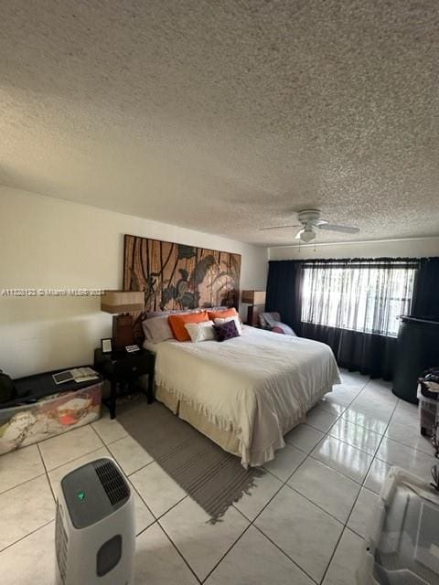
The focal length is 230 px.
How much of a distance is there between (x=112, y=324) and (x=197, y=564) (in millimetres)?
2329

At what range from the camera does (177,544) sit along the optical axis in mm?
1328

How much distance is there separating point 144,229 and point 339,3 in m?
2.83

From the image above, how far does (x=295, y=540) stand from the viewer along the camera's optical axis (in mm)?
1375

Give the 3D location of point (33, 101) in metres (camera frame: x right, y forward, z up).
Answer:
(-0.83, 1.02, 0.85)

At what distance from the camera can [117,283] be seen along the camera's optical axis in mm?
2914

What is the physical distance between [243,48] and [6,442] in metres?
2.96

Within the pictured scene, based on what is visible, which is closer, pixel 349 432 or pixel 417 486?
pixel 417 486

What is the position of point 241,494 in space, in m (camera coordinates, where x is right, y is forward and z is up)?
(0.16, 1.66, -1.46)

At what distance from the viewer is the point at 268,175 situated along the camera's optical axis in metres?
1.62

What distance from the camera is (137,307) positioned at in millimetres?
2773

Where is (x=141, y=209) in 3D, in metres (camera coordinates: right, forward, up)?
(-0.91, 2.65, 0.96)

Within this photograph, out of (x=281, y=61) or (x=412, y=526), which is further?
(x=412, y=526)

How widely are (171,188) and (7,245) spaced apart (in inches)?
65.4

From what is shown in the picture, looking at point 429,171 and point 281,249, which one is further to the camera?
point 281,249

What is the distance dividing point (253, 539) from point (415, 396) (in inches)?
113

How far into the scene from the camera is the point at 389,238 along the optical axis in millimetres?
3586

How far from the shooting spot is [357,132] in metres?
1.12

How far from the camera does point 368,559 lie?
3.56ft

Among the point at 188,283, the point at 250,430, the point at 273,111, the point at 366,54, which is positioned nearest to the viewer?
the point at 366,54

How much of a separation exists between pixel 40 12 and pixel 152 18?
1.04 feet

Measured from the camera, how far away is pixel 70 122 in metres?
1.16

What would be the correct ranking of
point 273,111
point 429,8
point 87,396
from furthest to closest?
1. point 87,396
2. point 273,111
3. point 429,8
